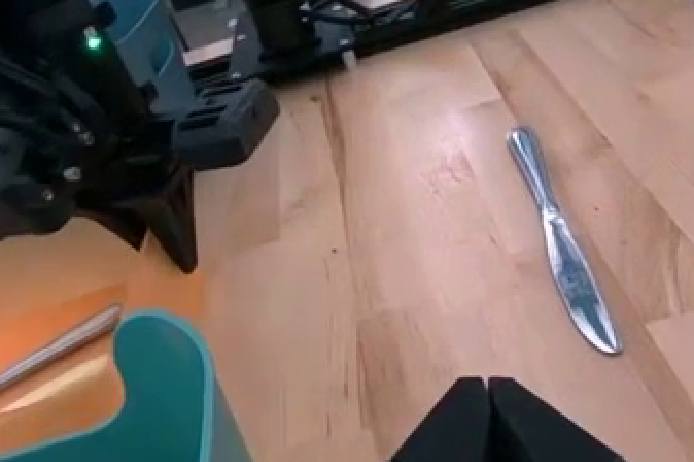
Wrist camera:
The gap between the jaw tips and the knife seen at [579, 291] is about 25.5cm.
